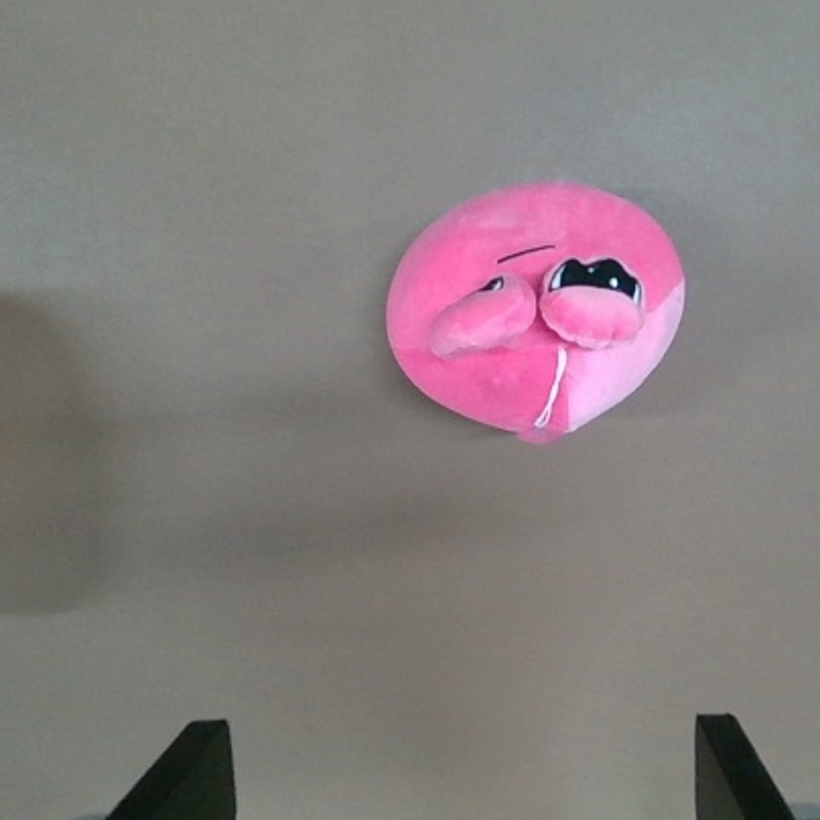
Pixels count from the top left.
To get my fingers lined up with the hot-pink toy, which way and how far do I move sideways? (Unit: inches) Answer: The left/right gap between the gripper fingers and the hot-pink toy measures 1.0in right.
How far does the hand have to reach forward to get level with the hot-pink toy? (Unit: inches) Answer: Measured along the approach axis, the fingertips are short of the hot-pink toy by 11.0in.
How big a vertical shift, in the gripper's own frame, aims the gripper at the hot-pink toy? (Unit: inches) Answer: The up/down move of the end effector in its own frame that lines it up with the hot-pink toy is 4.2in up.
